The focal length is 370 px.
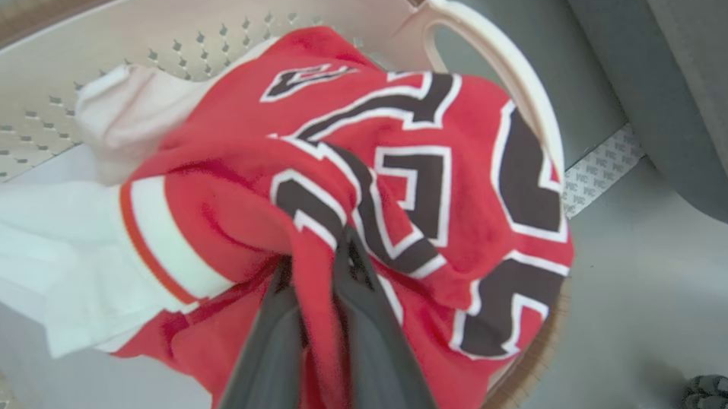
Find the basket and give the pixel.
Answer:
[58,14]

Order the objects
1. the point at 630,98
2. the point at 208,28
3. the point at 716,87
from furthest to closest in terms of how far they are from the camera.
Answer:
the point at 630,98, the point at 716,87, the point at 208,28

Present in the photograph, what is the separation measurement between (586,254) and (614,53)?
18.8 centimetres

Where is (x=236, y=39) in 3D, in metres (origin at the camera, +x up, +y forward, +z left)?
(0.094, 0.202, 0.072)

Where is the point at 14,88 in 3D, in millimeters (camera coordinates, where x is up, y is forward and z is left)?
(52, 143, 155)

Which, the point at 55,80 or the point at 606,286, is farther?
the point at 606,286

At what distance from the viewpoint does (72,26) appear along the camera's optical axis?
13.7cm

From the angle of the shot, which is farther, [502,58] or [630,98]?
[630,98]

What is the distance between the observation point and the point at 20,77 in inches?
5.54

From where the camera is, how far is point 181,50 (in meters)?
0.190

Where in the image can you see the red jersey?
(377,144)

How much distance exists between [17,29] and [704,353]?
65.3 centimetres

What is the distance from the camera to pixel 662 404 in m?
0.423

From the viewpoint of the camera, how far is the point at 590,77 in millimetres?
402

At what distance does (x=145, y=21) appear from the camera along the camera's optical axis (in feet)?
0.521

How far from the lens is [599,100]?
0.405m

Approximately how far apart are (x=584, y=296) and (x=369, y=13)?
13.89 inches

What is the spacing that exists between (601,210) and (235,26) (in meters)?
0.387

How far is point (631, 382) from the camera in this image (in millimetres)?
410
